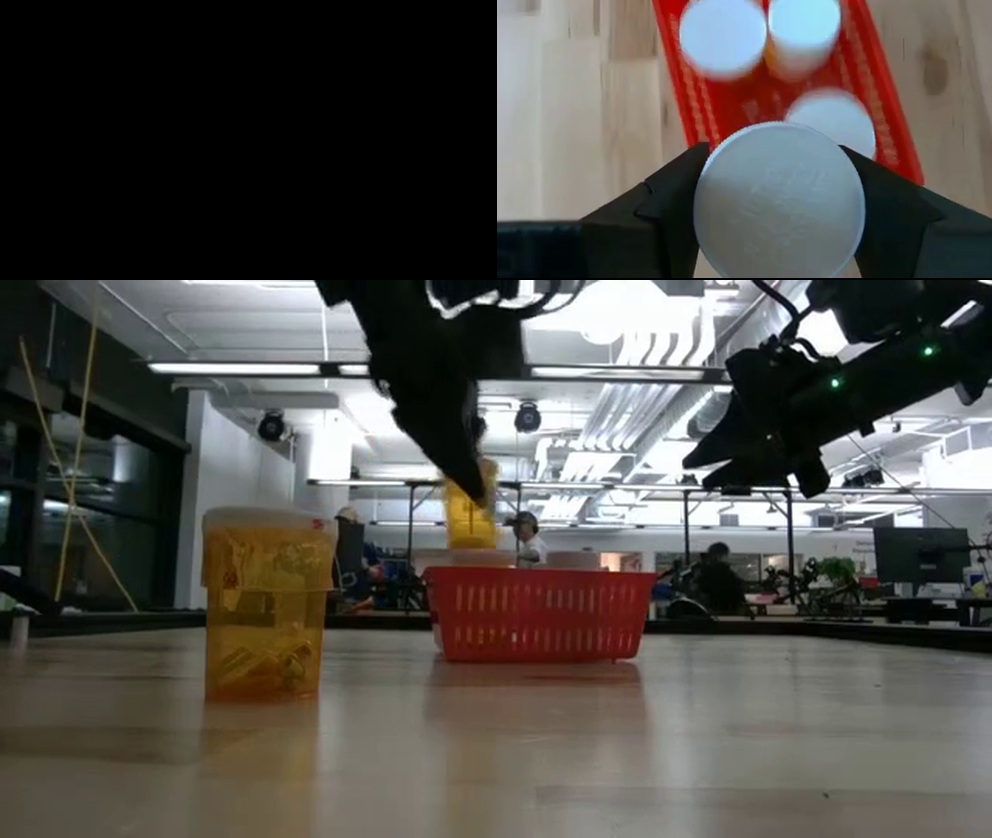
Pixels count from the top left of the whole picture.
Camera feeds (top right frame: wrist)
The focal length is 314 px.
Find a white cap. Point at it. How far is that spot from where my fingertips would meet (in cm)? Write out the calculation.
Where the fingertips would meet: pixel (774, 161), depth ≈ 11.0 cm
White cap: pixel (777, 196), depth ≈ 7.7 cm
Ahead = object depth − fingertip depth = 7.7 − 11.0 = -3.3 cm
Right of the fingertips ≈ -0.2 cm
Down from the fingertips ≈ 0.3 cm
Total distance = √(ahead² + right² + down²) = √((-3.3)² + (-0.2)² + 0.3²) = 3.3 cm
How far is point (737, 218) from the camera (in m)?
0.077
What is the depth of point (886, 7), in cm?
22.6
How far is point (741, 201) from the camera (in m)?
0.077
